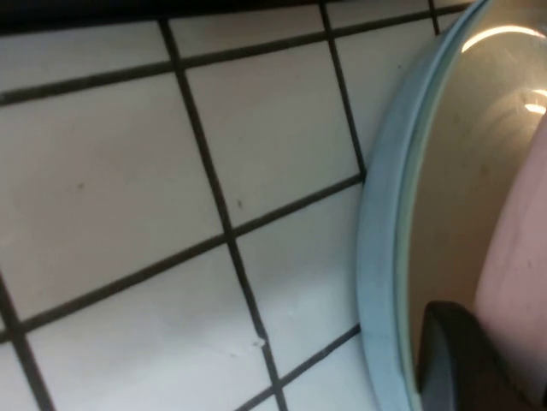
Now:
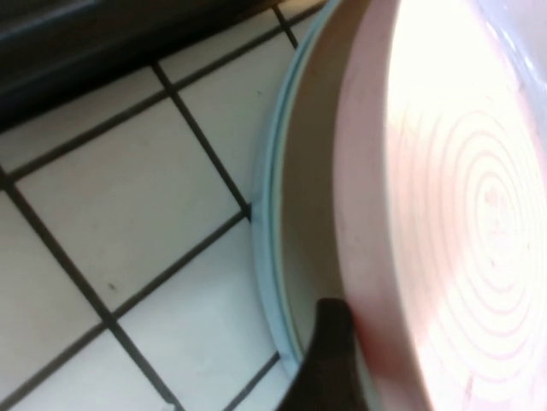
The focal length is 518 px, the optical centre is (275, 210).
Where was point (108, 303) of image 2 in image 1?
[233, 218]
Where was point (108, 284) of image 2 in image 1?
[237, 200]
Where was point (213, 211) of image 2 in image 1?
[336, 164]
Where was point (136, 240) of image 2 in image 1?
[269, 167]
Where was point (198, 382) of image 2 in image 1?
[288, 326]
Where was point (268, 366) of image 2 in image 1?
[348, 336]
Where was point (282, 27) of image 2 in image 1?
[430, 14]
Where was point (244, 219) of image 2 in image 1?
[360, 184]
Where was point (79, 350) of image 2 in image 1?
[198, 254]
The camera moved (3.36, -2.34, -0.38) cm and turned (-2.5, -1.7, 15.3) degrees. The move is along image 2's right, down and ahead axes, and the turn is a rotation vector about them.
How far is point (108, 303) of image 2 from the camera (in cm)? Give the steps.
Same point in image 1: (233, 218)
Lens distortion: small
Corrected for the turn = (233, 218) rotated by (2.5, 1.7, -15.3) degrees = (249, 204)
Disparity in x = 249 - 108 = 141 px
Pixels from centre = 249 - 275 = -26 px
Depth = (focal length * move right - pixels from centre * move ahead) / disparity = (518 * 3.36 - (-26) * (-0.38)) / 141 = (1740.48 - 9.88) / 141 = 1730.6 / 141 = 12.3 cm
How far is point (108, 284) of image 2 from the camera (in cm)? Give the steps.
Same point in image 1: (237, 200)
Lens distortion: small
Corrected for the turn = (237, 200) rotated by (2.5, 1.7, -15.3) degrees = (248, 186)
Disparity in x = 248 - 108 = 140 px
Pixels from centre = 248 - 275 = -27 px
Depth = (focal length * move right - pixels from centre * move ahead) / disparity = (518 * 3.36 - (-27) * (-0.38)) / 140 = (1740.48 - 10.26) / 140 = 1730.22 / 140 = 12.4 cm
